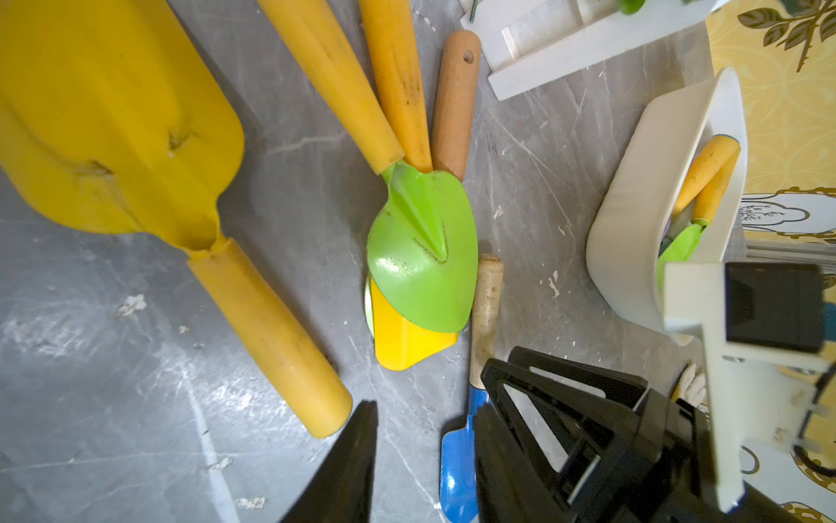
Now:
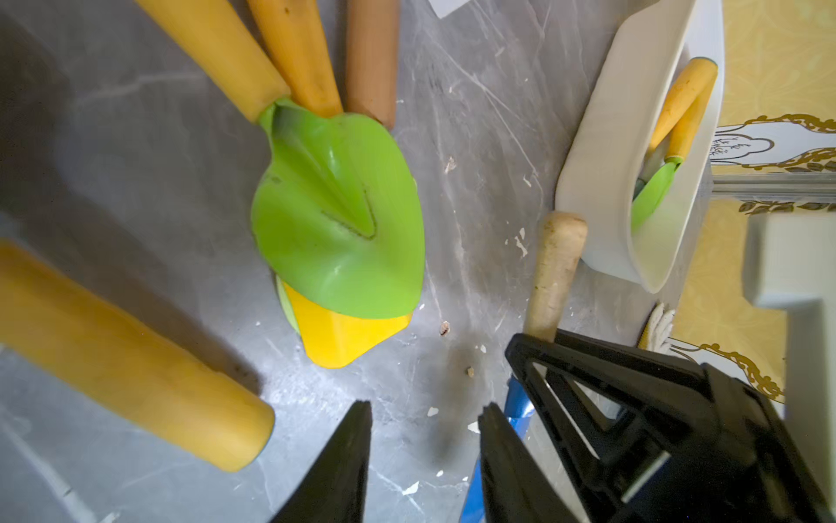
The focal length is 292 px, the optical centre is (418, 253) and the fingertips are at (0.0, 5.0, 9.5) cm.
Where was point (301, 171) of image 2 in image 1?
[402, 209]
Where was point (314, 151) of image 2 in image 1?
[412, 195]
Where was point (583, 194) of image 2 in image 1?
[611, 245]
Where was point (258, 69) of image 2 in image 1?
[389, 140]
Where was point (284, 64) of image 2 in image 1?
[401, 136]
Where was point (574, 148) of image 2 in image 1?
[605, 205]
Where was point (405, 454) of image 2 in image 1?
[438, 466]
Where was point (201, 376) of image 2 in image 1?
[316, 352]
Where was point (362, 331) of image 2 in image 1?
[420, 342]
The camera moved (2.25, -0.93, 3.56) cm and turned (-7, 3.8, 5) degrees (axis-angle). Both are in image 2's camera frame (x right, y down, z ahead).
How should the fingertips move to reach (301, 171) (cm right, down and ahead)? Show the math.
Same point in image 1: (402, 209)
Lens distortion: small
Corrected for the turn = (402, 209) rotated by (7, -3.8, -5) degrees = (376, 174)
Shift in x = 376 − 301 = 75 px
Pixels from centre = 376 − 418 = -42 px
Depth = (focal length × move right − pixels from centre × move ahead) / shift = (292 × 2.25 − (-42) × 3.56) / 75 = (657 − (-149.52)) / 75 = 806.52 / 75 = 10.8 cm
Right of the camera ≈ -4.3 cm
Down from the camera ≈ -2.8 cm
From the fingertips = (right, down, depth) − fingertips = (-4.3, -2.8, 10.8) − (0.0, 5.0, 9.5) = (-4.3, -7.8, 1.3) cm
If I closed now, would that point be between the fingertips? no
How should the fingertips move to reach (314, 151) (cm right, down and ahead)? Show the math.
Same point in image 1: (412, 195)
Lens distortion: small
Corrected for the turn = (412, 195) rotated by (7, -3.8, -5) degrees = (385, 158)
Shift in x = 385 − 314 = 71 px
Pixels from centre = 385 − 418 = -33 px
Depth = (focal length × move right − pixels from centre × move ahead) / shift = (292 × 2.25 − (-33) × 3.56) / 71 = (657 − (-117.48)) / 71 = 774.48 / 71 = 10.9 cm
Right of the camera ≈ -3.9 cm
Down from the camera ≈ -3.6 cm
From the fingertips = (right, down, depth) − fingertips = (-3.9, -3.6, 10.9) − (0.0, 5.0, 9.5) = (-3.9, -8.6, 1.4) cm
If I closed now, would that point be between the fingertips? no
